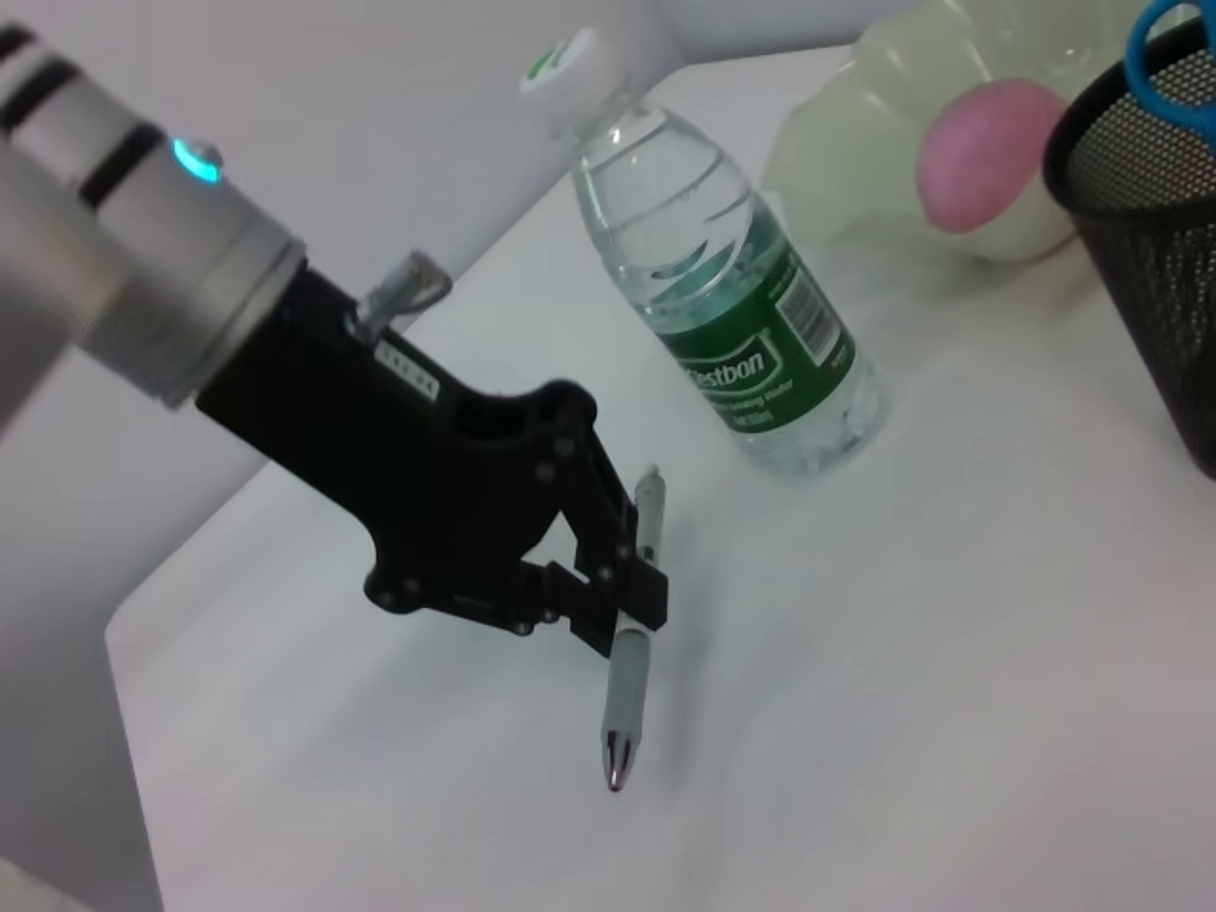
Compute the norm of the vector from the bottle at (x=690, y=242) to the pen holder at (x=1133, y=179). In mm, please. 136 millimetres.
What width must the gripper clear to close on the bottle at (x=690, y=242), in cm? 5.7 centimetres.
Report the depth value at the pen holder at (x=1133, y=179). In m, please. 0.310 metres.
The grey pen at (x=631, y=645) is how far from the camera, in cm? 36.1 centimetres.
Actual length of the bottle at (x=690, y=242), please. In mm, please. 178 millimetres.
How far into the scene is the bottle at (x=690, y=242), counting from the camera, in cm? 38.5 centimetres.
